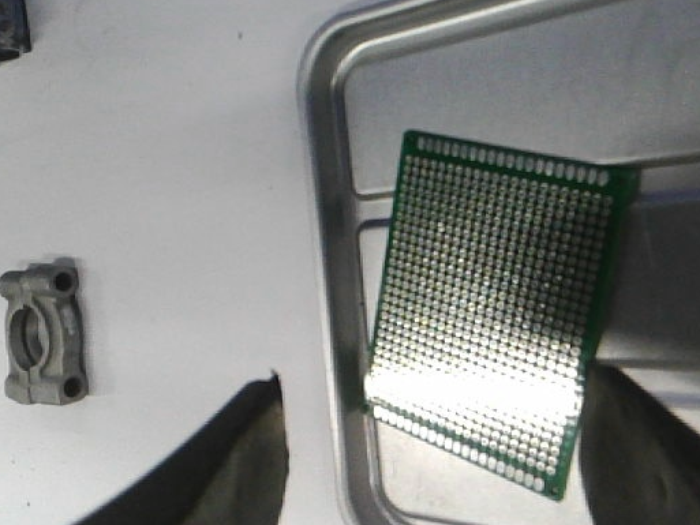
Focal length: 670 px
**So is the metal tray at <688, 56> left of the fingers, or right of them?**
right

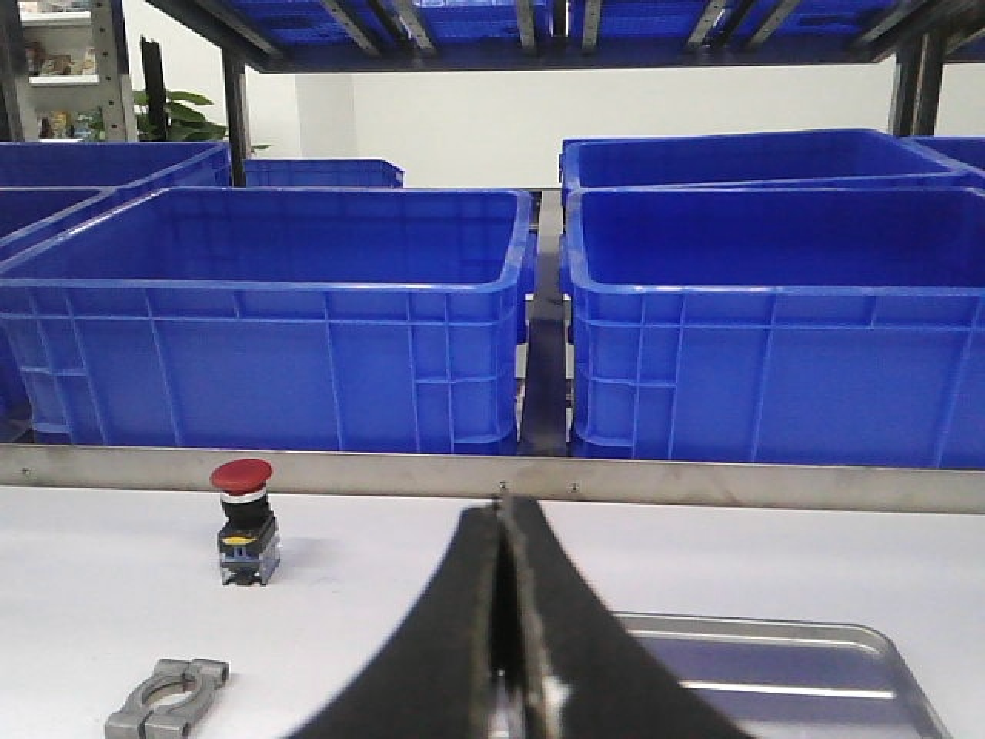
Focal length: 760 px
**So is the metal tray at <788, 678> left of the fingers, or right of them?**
right

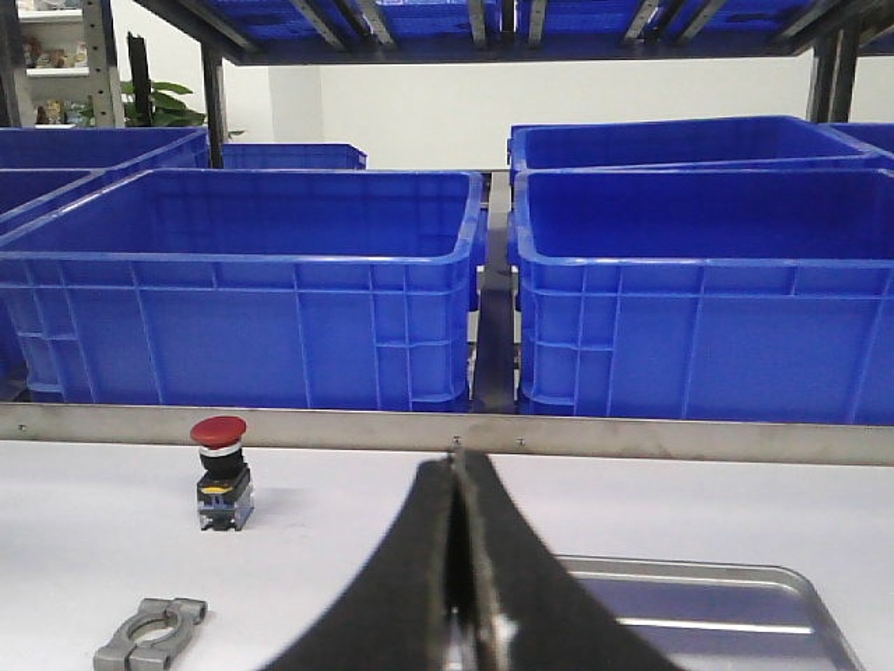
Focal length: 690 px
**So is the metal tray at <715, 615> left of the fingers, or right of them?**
right

